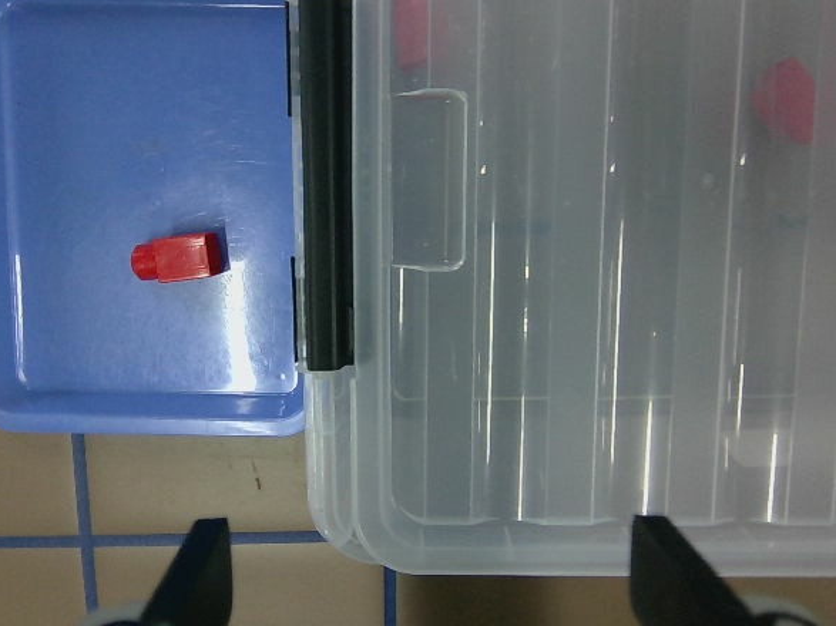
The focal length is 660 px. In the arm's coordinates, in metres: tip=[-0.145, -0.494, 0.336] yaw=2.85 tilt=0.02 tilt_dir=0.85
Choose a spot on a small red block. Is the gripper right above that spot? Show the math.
Small red block: at (185, 256)
Going straight down, the gripper lands at: (403, 310)
Offset right in the picture ~ -0.152 m
Offset up in the picture ~ 0.044 m
Picture right, in the arm's axes = (cos(yaw), sin(yaw)) = (cos(2.85), sin(2.85)) = (-0.958, 0.287)
Picture up, in the arm's axes = (-sin(yaw), cos(yaw)) = (-0.287, -0.958)
Move = offset right * picture right + offset up * picture up = -0.152 * (-0.958, 0.287) + 0.044 * (-0.287, -0.958) = (0.133, -0.086) m
New position = tip + move = (-0.145, -0.494) + (0.133, -0.086) = (-0.012, -0.580) m
Distance to move = sqrt(0.133**2 + (-0.086)**2) = 0.158 m
Lined up (within 0.02 m)? 0.158 >= 0.02, so no
